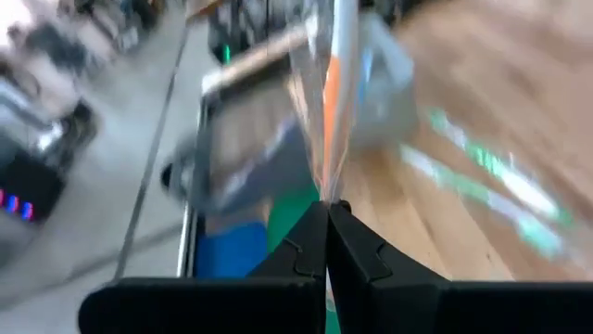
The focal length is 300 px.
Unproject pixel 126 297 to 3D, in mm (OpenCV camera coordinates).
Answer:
(-20, 15, 34)

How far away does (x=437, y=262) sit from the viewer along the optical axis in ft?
0.931

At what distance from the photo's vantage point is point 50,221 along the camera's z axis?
271.2 cm

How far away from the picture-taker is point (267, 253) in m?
0.369

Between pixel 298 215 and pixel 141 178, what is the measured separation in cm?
248.1

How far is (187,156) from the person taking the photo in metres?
0.503

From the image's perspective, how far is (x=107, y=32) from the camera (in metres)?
4.638

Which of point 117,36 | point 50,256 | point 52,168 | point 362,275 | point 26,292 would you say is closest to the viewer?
point 362,275

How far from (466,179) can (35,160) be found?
3811mm

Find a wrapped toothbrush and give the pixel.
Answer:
(330, 93)

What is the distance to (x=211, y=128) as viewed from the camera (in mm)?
629

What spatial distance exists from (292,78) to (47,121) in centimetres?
456.2

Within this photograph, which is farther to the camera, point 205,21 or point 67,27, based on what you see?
point 67,27

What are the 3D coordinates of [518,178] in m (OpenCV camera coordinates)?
(0.221, 0.009, 0.299)

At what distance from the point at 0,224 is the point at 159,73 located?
2.415 metres

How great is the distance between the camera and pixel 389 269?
63 millimetres

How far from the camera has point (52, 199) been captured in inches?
114.91

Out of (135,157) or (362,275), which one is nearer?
(362,275)
